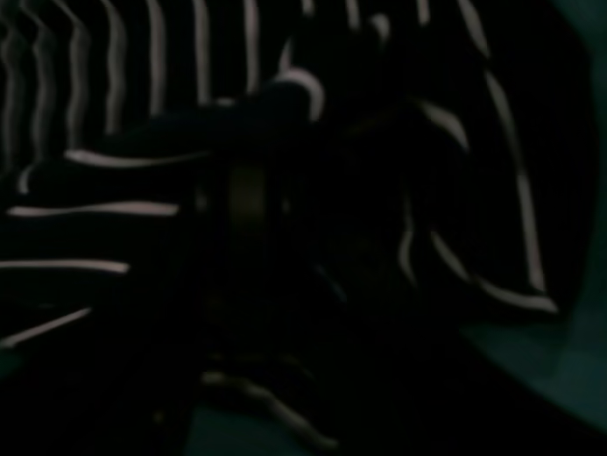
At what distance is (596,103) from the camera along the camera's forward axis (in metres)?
0.162

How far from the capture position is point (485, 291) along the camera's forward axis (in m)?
0.153

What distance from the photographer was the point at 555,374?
0.157m

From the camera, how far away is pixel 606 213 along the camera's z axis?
0.157m

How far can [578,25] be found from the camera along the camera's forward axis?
0.544 feet
